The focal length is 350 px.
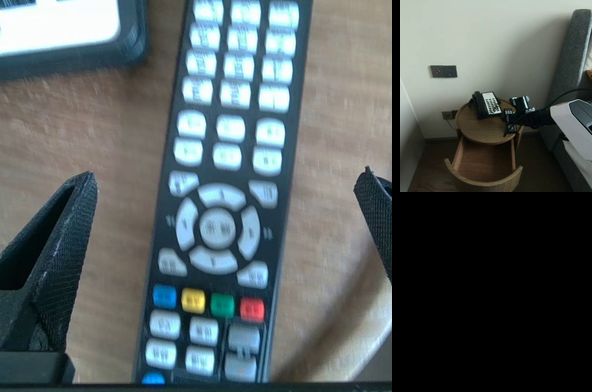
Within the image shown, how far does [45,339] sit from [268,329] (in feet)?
0.279

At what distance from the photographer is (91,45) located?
14.8 centimetres

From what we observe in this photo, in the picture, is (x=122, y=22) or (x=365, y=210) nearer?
(x=365, y=210)

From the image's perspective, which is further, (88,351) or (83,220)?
(88,351)

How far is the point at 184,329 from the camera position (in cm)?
13.8

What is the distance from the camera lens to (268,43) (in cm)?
14.3

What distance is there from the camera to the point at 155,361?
138 mm

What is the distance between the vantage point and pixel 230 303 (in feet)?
0.446

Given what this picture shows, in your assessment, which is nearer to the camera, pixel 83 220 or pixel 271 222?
pixel 83 220

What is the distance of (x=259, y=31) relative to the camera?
0.144 m

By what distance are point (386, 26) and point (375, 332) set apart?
0.140 m

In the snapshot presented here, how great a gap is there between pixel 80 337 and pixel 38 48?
13.2 cm

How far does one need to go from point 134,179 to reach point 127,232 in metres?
0.026

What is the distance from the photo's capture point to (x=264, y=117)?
0.141 m

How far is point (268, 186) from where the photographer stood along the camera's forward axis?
0.453 ft

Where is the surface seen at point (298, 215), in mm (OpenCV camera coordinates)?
(48, 9, 162)

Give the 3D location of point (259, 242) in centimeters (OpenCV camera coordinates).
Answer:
(2.5, 1.8, 13.6)

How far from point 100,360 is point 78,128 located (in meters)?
0.112

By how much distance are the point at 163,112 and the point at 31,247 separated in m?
0.103

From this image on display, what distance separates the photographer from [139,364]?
14.1cm

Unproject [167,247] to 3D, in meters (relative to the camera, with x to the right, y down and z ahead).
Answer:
(-0.011, 0.021, 0.143)
